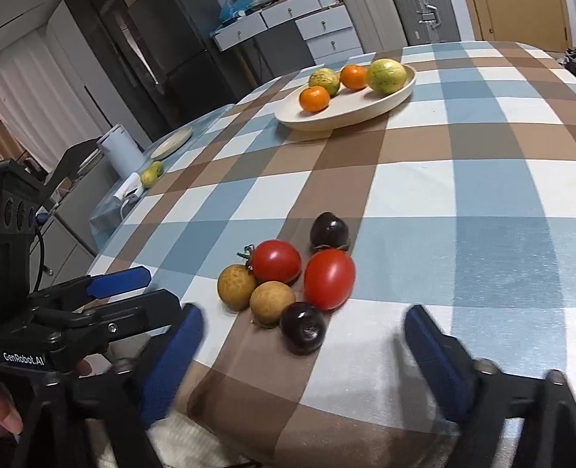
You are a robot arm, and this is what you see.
Question: Camera distance of the dark fridge at <171, 32> in metres?
Answer: 1.67 m

Question: Camera distance of the plate at <181, 133> in metres?
Answer: 1.03 m

Question: Camera distance of the point at <319, 424> in metres?
Answer: 0.11 m

